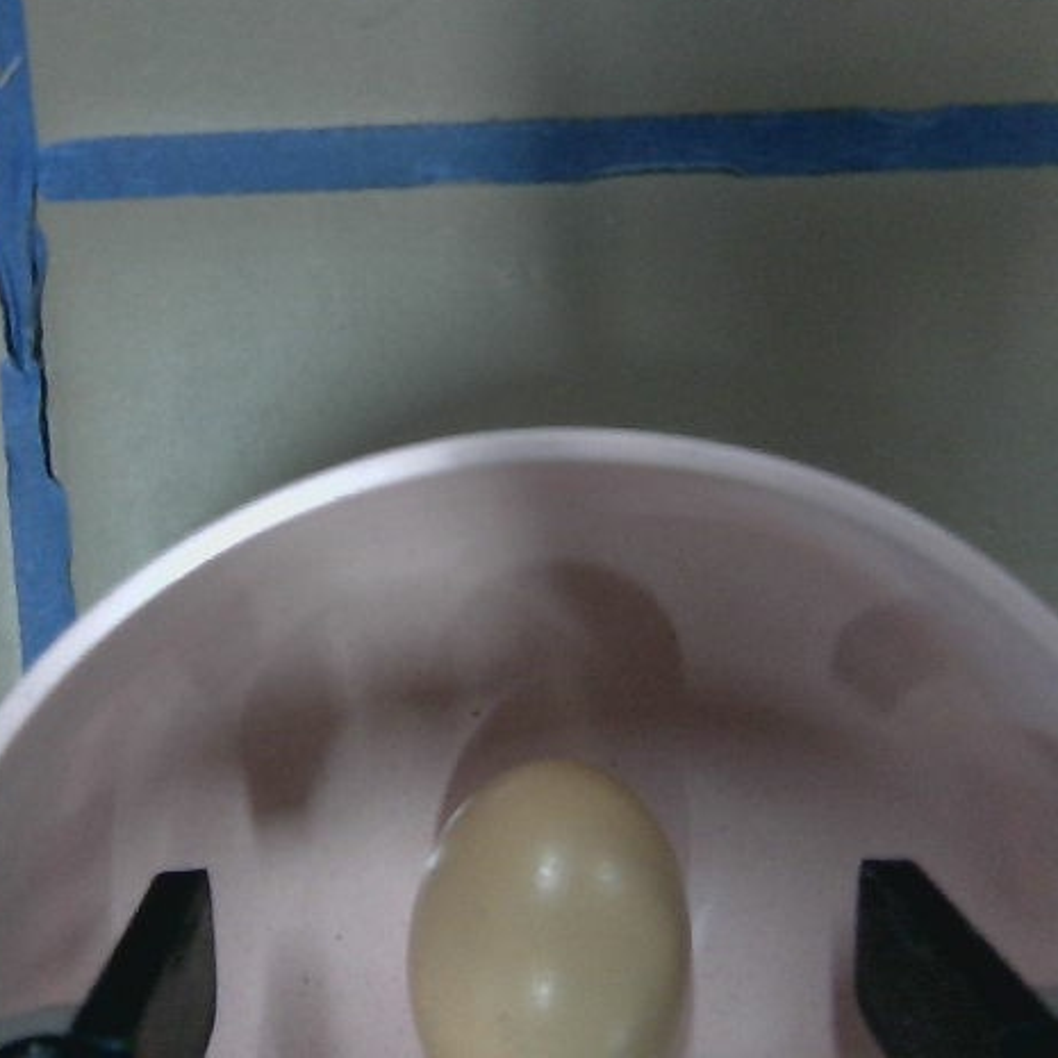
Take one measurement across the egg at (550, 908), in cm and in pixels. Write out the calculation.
Physical size ≈ 4.0 cm
Edges: (415, 908), (685, 908)
Size in pixels = 685 − 415 = 270 px
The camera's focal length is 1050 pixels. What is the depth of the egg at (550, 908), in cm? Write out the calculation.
Depth = focal length × physical size / size in pixels = 1050 × 4.0 / 270 = 15.6 cm
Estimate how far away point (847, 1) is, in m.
0.166
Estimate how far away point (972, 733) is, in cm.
13.3
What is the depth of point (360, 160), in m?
0.170
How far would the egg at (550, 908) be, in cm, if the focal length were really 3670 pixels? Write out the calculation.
Depth = focal length × physical size / size in pixels = 3670 × 4.0 / 270 = 54.4 cm
